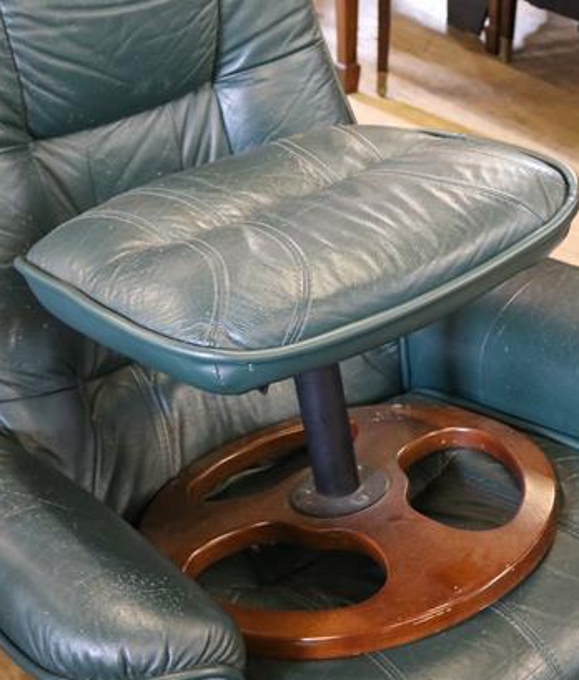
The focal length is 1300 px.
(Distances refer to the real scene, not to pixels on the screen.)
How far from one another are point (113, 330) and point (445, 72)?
2.50m

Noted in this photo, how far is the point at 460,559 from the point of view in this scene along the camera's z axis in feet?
4.24

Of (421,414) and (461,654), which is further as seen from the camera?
(421,414)

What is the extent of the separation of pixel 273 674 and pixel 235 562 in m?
0.26

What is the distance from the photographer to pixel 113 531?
1.20 metres

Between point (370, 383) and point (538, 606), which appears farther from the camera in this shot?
point (370, 383)

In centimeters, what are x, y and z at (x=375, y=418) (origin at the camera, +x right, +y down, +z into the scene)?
(10, 9, 153)

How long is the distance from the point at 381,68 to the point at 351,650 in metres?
2.34

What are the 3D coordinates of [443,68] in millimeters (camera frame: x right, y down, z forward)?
(407, -717, 3471)

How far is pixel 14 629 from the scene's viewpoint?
3.68 ft

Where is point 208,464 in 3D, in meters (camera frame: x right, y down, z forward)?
(-0.09, 0.14, 1.48)

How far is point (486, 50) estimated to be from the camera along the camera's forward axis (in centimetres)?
356

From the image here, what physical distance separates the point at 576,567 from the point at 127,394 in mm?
528

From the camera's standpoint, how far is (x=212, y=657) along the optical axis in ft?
3.56

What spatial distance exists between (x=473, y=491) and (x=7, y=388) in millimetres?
533

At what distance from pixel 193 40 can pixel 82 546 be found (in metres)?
0.62

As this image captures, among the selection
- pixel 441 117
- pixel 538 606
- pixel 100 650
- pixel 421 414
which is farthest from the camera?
pixel 441 117

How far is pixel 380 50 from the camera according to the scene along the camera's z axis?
3.29m

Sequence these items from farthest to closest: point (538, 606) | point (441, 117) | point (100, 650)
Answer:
1. point (441, 117)
2. point (538, 606)
3. point (100, 650)

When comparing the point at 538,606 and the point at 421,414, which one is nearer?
the point at 538,606

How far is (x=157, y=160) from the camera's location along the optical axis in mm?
1485

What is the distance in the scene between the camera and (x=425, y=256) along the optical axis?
3.71 feet

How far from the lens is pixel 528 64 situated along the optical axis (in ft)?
11.4
